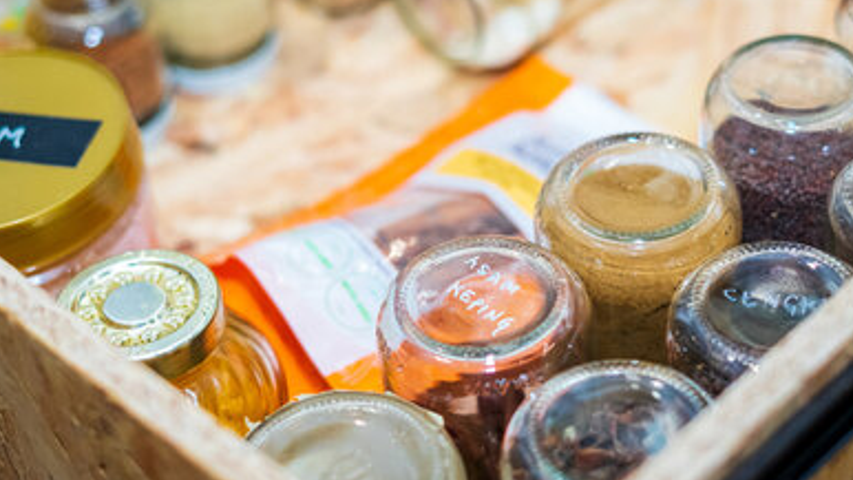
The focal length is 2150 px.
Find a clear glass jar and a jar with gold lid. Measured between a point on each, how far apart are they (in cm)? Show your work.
Clear glass jar: pixel (480, 343), depth ≈ 61.1 cm
Jar with gold lid: pixel (182, 332), depth ≈ 62.0 cm
Offset in the image plane ≈ 8.6 cm
Depth offset = 62.0 - 61.1 = 0.9 cm
Total distance = √(offset in the image plane² + depth offset²) = √(8.6² + 0.9²) = 8.6 cm
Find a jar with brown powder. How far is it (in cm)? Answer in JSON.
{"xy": [635, 231], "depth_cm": 64.0}
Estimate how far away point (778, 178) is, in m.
0.681
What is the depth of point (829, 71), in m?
0.700
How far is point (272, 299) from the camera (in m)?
0.712
